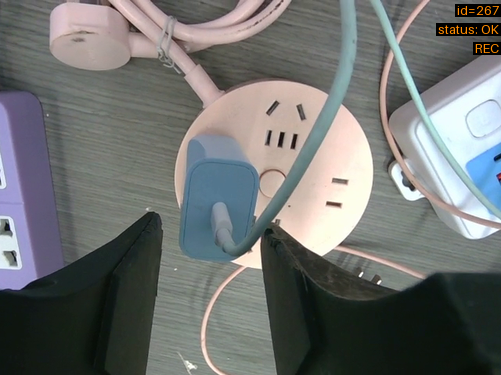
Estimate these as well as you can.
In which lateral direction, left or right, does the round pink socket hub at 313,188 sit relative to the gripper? Right.
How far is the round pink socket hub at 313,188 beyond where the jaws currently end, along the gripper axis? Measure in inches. 1.1 inches.
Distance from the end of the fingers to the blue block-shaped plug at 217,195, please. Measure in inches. 1.2 inches.
